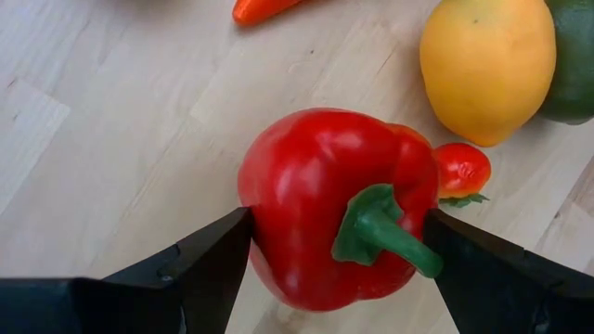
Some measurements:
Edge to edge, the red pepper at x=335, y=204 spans 6.4 centimetres.
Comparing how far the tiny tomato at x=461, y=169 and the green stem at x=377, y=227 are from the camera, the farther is the tiny tomato.
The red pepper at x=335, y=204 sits 9.3 centimetres from the camera.
